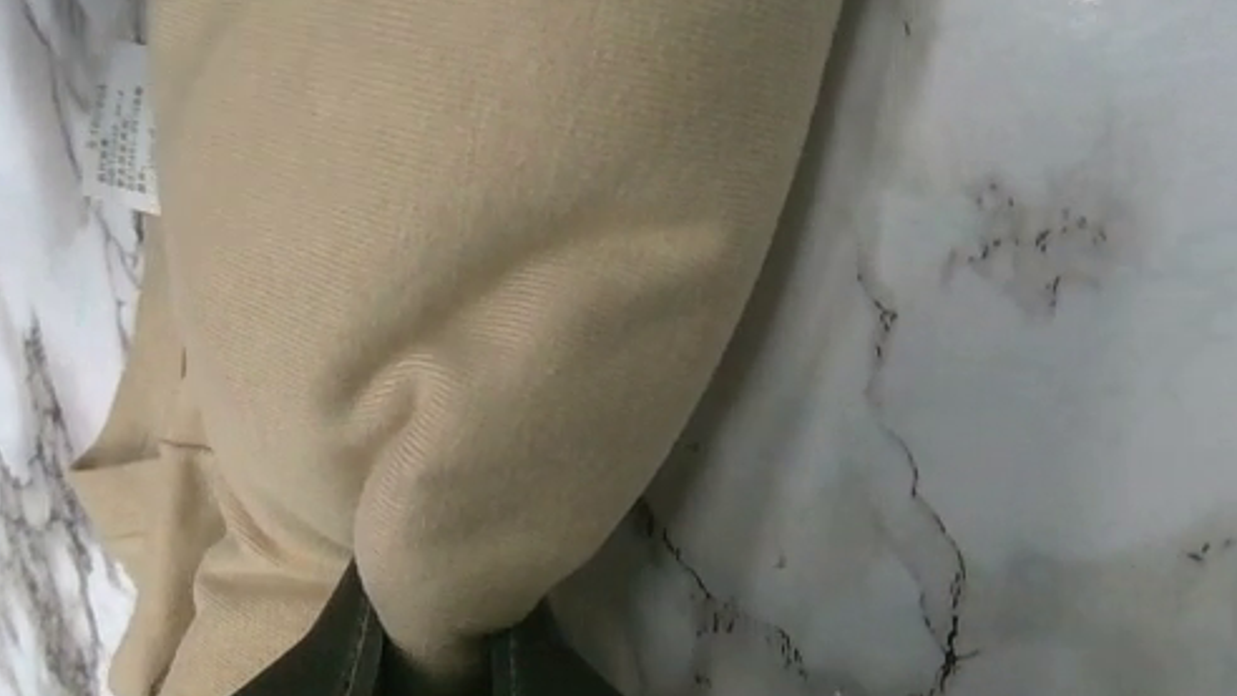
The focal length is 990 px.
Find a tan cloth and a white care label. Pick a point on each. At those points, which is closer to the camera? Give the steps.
Tan cloth: at (489, 94), depth ≈ 10.0 cm
White care label: at (121, 139), depth ≈ 21.2 cm
Compare the depths: 10.0 < 21.2
Answer: tan cloth
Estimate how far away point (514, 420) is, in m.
0.107
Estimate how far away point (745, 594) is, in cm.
14.1
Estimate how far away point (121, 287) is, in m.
0.226
